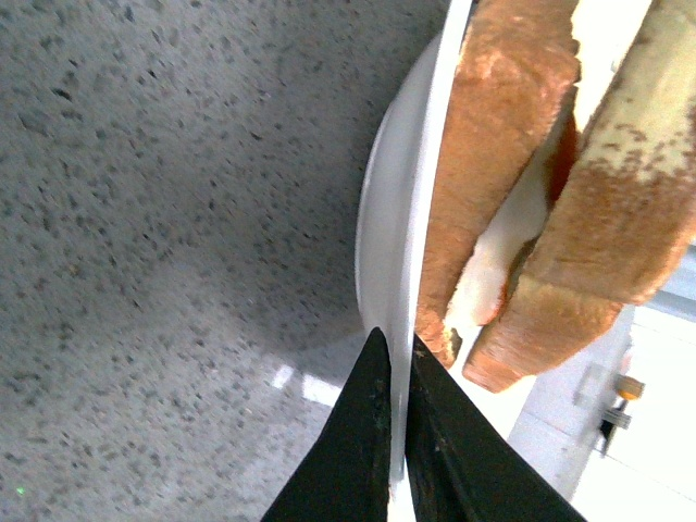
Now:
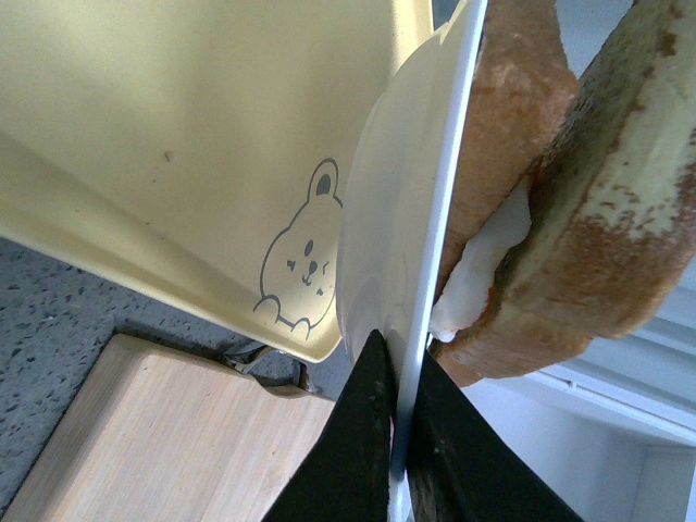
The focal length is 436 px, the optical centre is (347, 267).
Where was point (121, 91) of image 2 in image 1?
out of view
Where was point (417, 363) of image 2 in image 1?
moved
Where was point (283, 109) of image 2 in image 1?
out of view
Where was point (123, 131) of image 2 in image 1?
out of view
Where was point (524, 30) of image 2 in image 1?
moved
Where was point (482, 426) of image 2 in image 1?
on the gripper
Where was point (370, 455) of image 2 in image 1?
on the gripper
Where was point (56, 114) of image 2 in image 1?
out of view
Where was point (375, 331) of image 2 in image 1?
on the gripper
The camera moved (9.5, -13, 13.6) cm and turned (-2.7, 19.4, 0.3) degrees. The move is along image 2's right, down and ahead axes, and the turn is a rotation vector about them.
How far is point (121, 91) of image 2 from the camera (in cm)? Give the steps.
Same point in image 1: out of view, so can't triangulate
Estimated depth ≈ 10.6 cm
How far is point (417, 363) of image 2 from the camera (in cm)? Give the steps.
Same point in image 1: it moved, so can't triangulate
Estimated depth ≈ 7.6 cm
